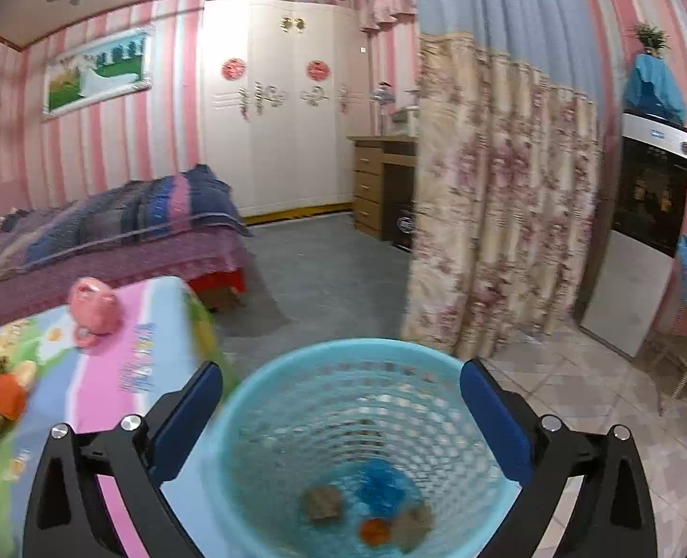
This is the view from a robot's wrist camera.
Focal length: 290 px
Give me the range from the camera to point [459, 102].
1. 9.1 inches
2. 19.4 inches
2. 19.4 inches

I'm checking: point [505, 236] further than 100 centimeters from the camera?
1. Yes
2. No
2. No

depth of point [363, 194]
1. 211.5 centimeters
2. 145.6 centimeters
1. 211.5 centimeters

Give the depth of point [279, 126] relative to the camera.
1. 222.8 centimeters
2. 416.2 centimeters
1. 222.8 centimeters

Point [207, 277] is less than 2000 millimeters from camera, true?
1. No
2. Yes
2. Yes

